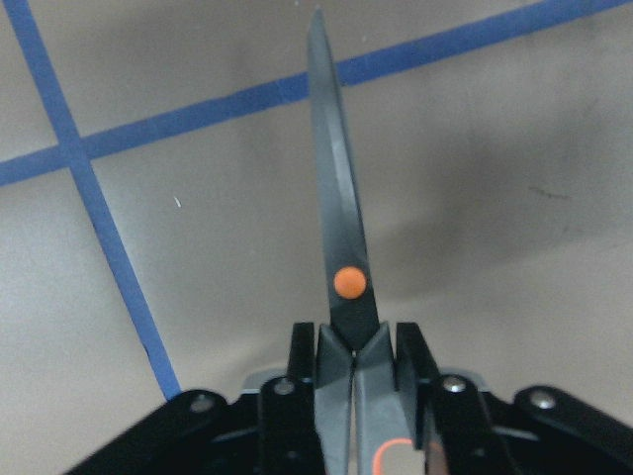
Input: How distant is the surface at (349,235) from the surface at (354,142)?
Output: It comes to 5.5 cm.
Input: Estimate depth: the surface at (349,235).
Output: 14.3 cm from the camera.
Input: Which would the camera see as farther away: the surface at (193,449) or the surface at (416,457)?
Output: The surface at (416,457), it's more distant.
